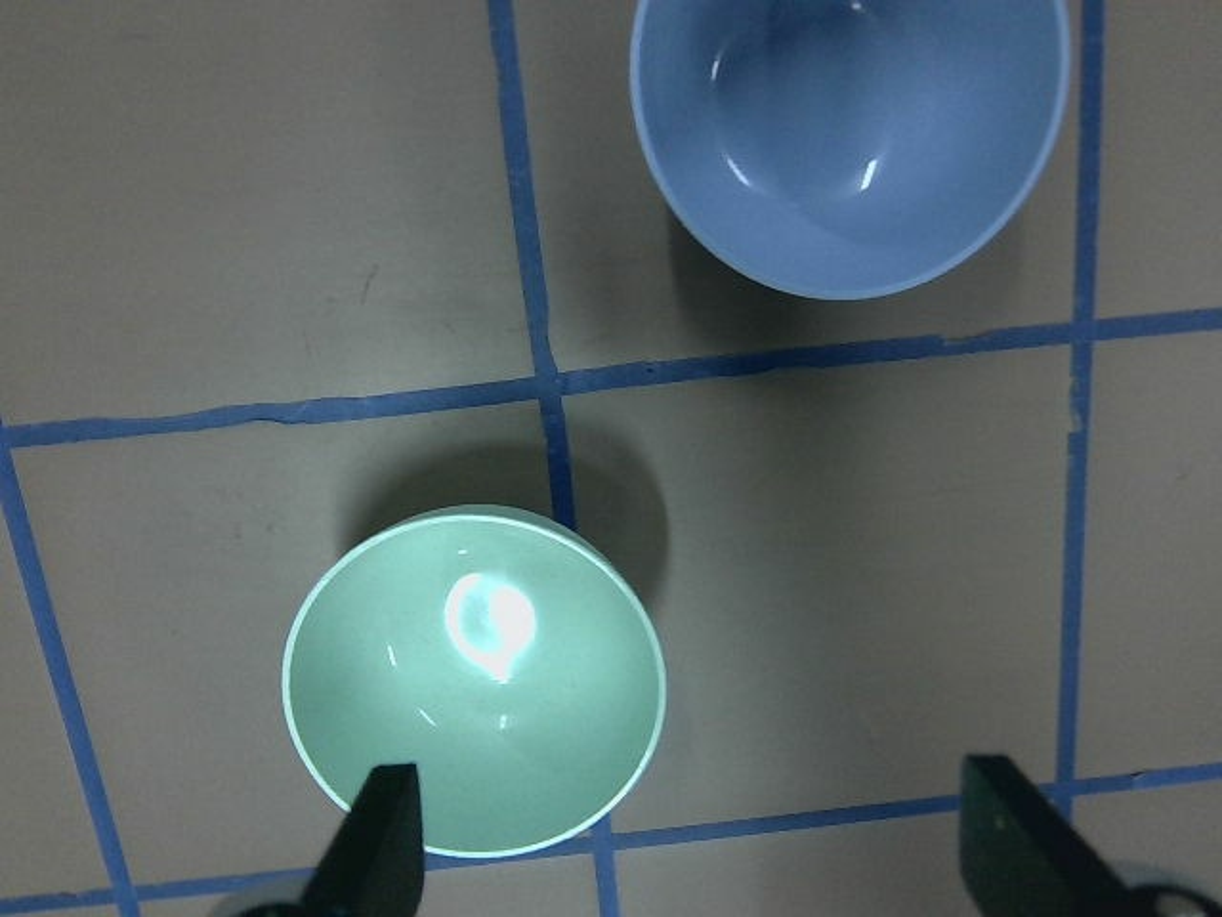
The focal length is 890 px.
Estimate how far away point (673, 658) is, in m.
0.428
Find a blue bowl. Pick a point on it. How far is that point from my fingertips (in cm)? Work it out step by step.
Where the fingertips would meet: at (684, 779), depth ≈ 16.0 cm
Blue bowl: at (842, 144), depth ≈ 35.8 cm
Forward = object depth - fingertip depth = 35.8 - 16.0 = 19.8 cm
Right of the fingertips ≈ 7.9 cm
Down from the fingertips ≈ -18.6 cm
Total distance = sqrt(forward^2 + right^2 + down^2) = sqrt(19.8^2 + 7.9^2 + (-18.6)^2) = 28.3 cm
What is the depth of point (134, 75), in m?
0.349
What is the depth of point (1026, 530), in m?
0.420
